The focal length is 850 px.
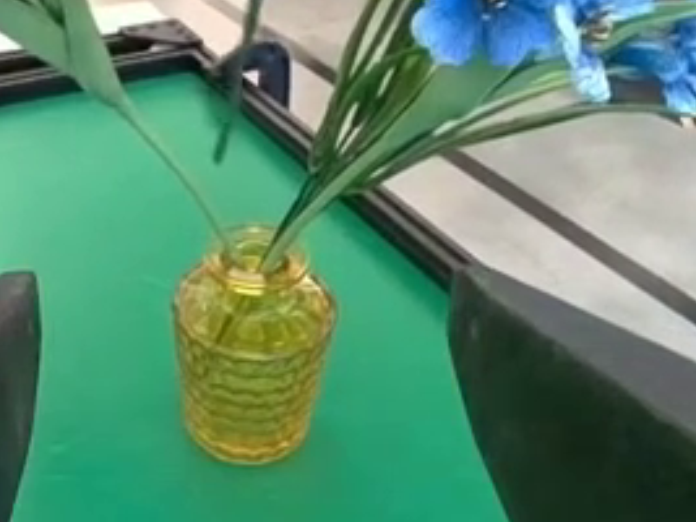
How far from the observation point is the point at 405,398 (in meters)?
0.45

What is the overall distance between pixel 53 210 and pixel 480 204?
171.3cm

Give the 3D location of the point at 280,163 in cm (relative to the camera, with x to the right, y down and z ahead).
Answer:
(-5.1, -7.2, 62.4)

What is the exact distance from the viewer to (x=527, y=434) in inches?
3.75

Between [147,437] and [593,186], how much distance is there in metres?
2.04

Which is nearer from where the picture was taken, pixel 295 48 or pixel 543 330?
pixel 543 330

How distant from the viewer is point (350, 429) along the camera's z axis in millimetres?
429

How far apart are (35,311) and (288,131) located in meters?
0.55

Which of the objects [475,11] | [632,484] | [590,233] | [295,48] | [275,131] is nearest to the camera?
[632,484]

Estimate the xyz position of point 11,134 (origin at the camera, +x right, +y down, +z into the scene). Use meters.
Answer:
(-0.259, -0.096, 0.612)

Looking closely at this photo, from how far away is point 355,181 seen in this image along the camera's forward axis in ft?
1.05

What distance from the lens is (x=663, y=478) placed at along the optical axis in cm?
7.7

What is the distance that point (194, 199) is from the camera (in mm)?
569

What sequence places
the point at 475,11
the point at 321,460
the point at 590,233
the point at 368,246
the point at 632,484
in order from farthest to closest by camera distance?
1. the point at 590,233
2. the point at 368,246
3. the point at 321,460
4. the point at 475,11
5. the point at 632,484

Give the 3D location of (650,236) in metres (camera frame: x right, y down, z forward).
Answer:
(0.673, -0.066, 2.142)

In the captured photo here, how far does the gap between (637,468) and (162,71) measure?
27.31 inches

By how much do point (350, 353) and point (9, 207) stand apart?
249mm

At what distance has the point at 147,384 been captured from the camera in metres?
0.43

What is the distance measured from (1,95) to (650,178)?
2001mm

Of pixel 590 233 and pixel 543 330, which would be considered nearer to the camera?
pixel 543 330

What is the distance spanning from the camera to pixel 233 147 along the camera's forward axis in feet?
2.08

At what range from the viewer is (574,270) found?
2.00 meters

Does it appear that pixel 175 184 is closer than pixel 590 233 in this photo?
Yes
